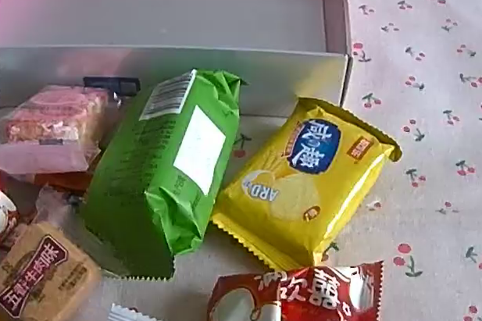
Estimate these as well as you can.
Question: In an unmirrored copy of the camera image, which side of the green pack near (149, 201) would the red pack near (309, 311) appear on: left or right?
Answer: Right

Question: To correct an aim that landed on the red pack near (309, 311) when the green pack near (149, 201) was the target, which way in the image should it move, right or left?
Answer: Left

